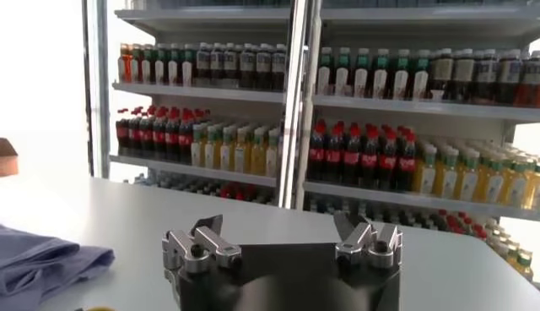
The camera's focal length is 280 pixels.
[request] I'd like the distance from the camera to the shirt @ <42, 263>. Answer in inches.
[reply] About 14.7 in.
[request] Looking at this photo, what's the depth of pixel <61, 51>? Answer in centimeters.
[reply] About 203.5 cm.
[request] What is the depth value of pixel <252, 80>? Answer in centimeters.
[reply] About 123.3 cm.
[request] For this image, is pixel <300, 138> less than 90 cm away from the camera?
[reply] No.
